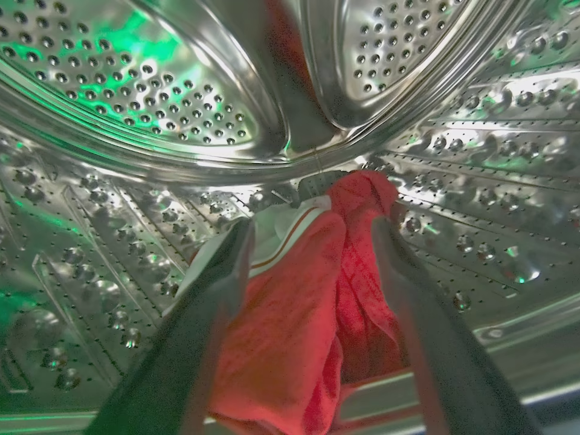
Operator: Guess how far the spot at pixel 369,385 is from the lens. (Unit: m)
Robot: 0.145 meters
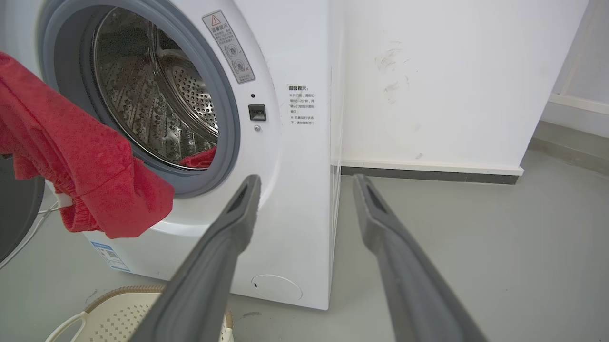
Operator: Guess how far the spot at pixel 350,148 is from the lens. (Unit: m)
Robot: 0.955 meters
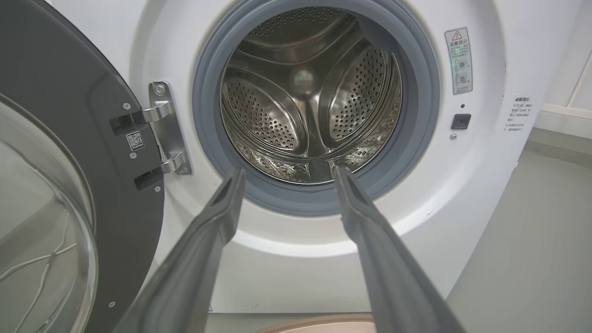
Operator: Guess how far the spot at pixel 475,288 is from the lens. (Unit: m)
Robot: 0.579 meters
